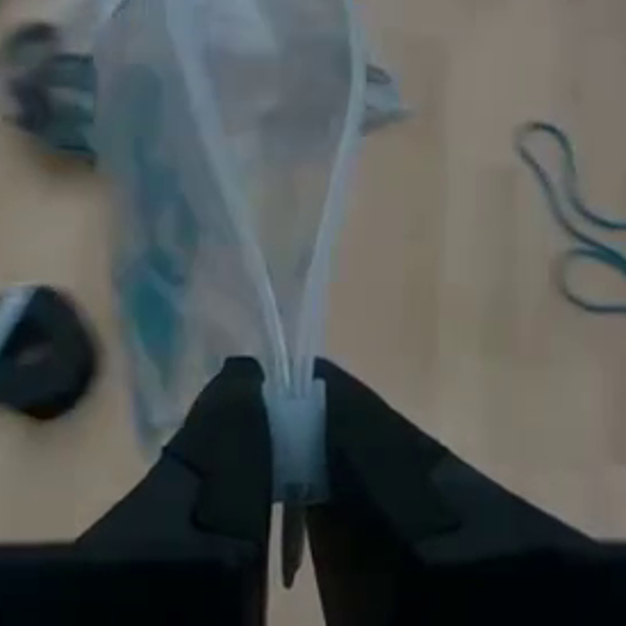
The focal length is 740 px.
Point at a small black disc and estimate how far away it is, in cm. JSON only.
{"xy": [33, 347], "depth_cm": 38.8}
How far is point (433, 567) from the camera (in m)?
0.057
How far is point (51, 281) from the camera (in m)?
0.442
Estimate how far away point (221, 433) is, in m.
0.079
